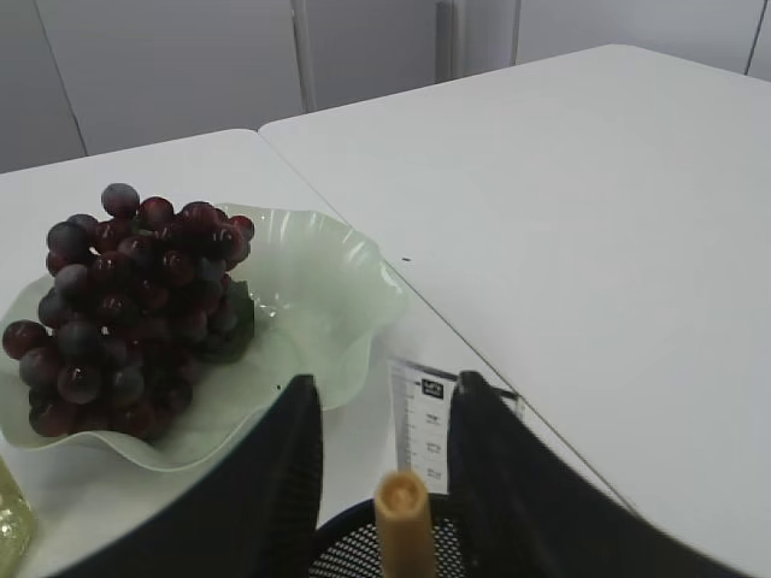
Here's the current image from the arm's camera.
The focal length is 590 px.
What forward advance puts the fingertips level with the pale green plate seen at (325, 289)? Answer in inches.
Close to 10.0 in.
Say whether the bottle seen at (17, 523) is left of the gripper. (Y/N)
Y.
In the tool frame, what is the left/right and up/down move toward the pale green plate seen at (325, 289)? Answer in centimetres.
It's 3.3 cm to the left and 10.4 cm down in the gripper's frame.
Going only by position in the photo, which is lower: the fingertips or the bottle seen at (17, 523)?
In the photo, the bottle seen at (17, 523) appears lower than the fingertips.
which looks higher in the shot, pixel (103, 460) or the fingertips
In the shot, the fingertips appear higher than pixel (103, 460).
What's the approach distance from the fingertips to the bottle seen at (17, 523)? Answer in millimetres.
It's 97 mm.
